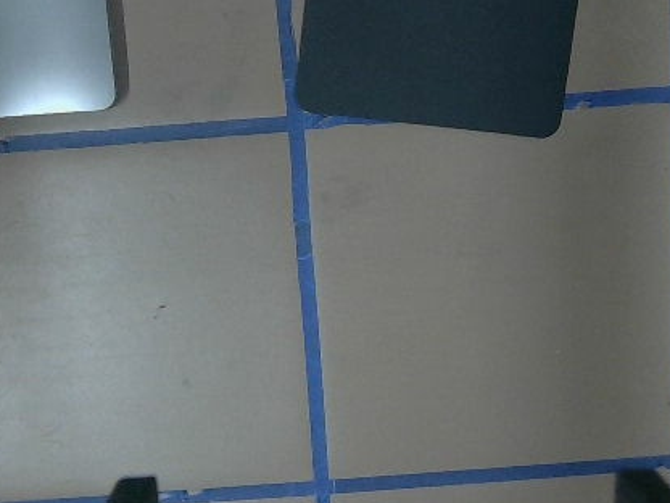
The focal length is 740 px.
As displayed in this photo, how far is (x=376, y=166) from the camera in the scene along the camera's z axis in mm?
464

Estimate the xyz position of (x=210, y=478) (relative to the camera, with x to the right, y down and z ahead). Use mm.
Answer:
(-83, 150, 500)

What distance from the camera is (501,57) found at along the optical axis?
17.80 inches

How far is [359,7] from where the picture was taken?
17.54 inches

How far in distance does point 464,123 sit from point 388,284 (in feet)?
0.37

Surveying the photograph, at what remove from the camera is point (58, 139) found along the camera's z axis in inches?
18.06

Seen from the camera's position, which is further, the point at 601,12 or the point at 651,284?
the point at 651,284

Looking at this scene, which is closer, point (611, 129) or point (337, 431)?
point (611, 129)

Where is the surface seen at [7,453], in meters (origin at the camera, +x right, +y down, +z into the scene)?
(-0.215, 0.133, 0.495)

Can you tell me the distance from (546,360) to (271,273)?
18.7 cm

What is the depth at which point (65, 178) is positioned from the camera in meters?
0.46

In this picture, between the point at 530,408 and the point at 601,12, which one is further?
the point at 530,408

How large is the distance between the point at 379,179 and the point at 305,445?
0.18m

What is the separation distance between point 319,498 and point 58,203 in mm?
257

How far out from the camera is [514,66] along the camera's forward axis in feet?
1.49

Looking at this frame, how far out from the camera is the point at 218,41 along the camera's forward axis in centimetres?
44.9

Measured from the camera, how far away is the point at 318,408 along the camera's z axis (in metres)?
0.49

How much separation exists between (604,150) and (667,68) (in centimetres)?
6.3

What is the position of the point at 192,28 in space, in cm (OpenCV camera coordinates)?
(-8.7, -13.6, 44.7)

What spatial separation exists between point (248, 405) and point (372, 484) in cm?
9.8

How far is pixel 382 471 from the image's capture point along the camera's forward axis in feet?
1.64
